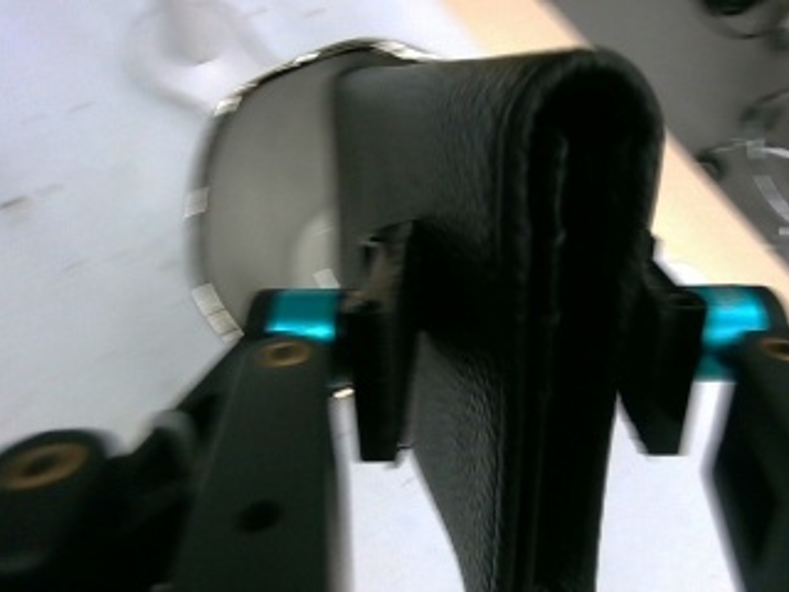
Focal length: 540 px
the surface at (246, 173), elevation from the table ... 0.065 m
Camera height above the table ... 0.269 m
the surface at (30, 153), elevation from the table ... 0.000 m
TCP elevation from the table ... 0.162 m
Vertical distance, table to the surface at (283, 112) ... 0.077 m
